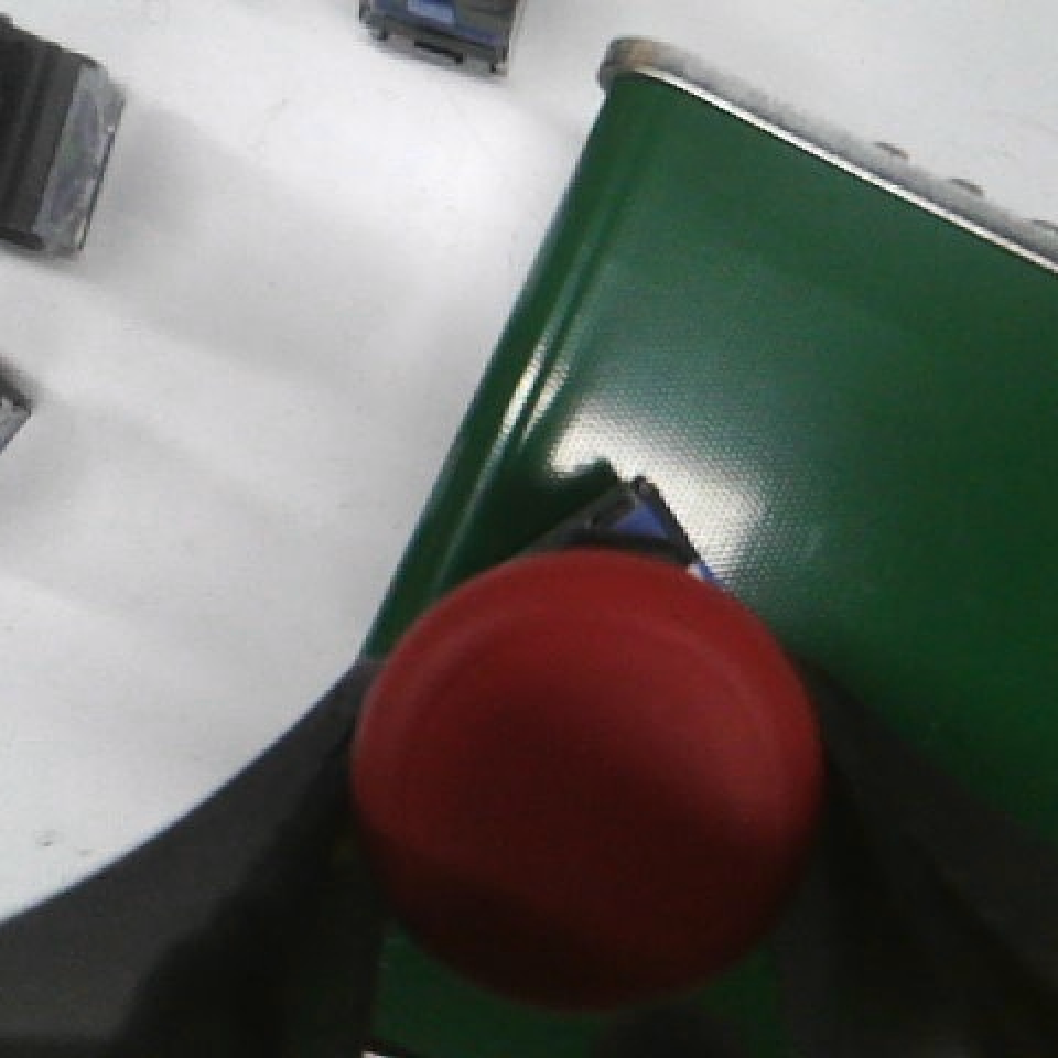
### Could you tell me the width of the red button at (587, 772)?
Options: 9 cm | 4 cm
4 cm

### How far does the green belt at (935, 532) lie from the point of view of this shot?
Options: 66 cm | 33 cm | 17 cm
17 cm

### Length of the straight line joining the green belt at (935, 532) and the red button at (587, 772)?
Options: 15 cm | 9 cm
9 cm

